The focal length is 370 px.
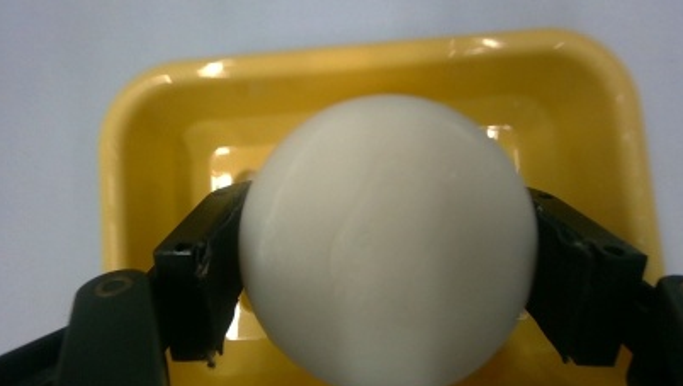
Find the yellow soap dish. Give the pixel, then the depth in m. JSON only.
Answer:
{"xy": [148, 114], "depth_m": 0.094}

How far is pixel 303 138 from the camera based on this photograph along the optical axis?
0.227 feet

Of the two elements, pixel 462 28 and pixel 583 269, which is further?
pixel 462 28

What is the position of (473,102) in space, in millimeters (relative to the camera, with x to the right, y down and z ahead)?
(38, -26, 107)

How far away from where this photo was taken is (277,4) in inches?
5.04

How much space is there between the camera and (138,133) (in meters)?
0.094

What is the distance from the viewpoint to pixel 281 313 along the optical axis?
6.6 cm

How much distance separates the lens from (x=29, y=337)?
0.124 meters

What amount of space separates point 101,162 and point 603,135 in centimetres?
12.4

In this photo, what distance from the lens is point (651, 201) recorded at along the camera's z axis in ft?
0.285

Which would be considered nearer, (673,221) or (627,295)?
(627,295)

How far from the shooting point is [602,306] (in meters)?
0.063

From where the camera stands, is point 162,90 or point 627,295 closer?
point 627,295

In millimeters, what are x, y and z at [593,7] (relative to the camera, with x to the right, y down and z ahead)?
(86, -63, 125)

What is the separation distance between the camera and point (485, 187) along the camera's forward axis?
6.6 cm

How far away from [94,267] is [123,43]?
0.079 m

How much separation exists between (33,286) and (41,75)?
0.074 meters

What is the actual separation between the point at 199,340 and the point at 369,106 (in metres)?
0.052
